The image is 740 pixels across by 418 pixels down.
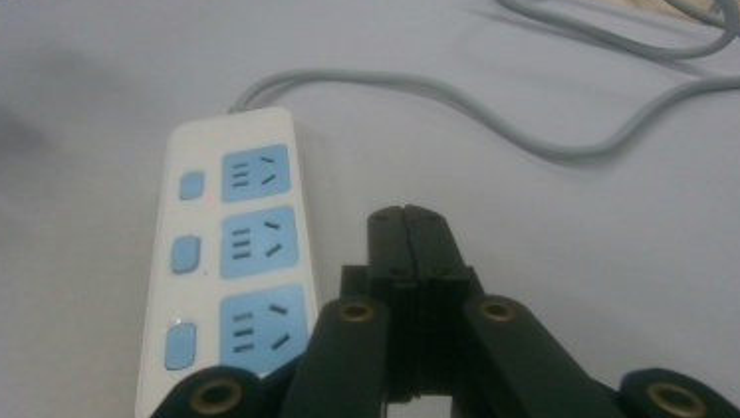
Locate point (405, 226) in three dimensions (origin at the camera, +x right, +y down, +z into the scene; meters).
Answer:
(0.009, 0.004, 0.107)

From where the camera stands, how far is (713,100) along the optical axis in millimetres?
275

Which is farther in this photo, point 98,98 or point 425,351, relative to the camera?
point 98,98

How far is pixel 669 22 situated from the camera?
1.072ft

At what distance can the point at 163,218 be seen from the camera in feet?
0.667

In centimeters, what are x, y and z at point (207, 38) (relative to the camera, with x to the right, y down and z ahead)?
(-13.0, -13.6, 34.0)

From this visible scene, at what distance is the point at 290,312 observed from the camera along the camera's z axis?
172mm

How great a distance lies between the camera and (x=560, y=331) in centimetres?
19.3

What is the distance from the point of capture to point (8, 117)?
295 mm

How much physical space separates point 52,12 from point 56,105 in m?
0.138

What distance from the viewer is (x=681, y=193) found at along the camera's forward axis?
0.769ft

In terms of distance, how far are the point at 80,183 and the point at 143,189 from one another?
0.042 m

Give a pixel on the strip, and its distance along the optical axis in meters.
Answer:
(233, 262), 0.186 meters

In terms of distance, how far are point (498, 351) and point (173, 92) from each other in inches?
12.06

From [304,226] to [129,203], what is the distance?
0.396 ft

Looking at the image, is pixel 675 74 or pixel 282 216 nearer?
pixel 282 216

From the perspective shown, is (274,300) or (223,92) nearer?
(274,300)

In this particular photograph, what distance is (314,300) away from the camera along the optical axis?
17.5 cm
